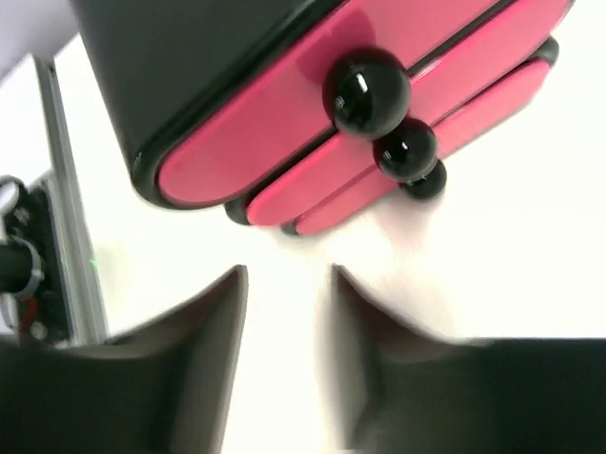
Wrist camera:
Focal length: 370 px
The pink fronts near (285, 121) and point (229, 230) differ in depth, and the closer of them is the pink fronts near (285, 121).
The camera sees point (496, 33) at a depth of 15.5 centimetres.
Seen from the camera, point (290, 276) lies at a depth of 30.5 centimetres.
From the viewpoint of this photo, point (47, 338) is 42.8 centimetres away.
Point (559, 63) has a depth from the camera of 23.7 centimetres.
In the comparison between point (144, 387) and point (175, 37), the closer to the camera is point (144, 387).
